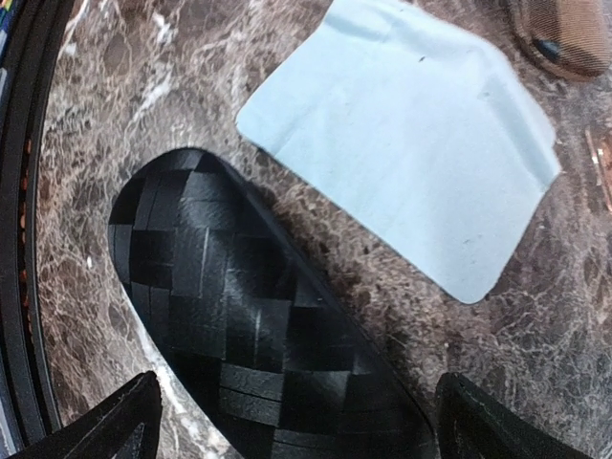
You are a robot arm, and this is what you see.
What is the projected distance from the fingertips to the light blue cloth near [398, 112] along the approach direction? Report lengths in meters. About 0.085 m.
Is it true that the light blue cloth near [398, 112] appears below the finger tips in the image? No.
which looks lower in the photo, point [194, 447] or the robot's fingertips Point [194, 447].
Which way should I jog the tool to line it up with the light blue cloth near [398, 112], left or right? Right.
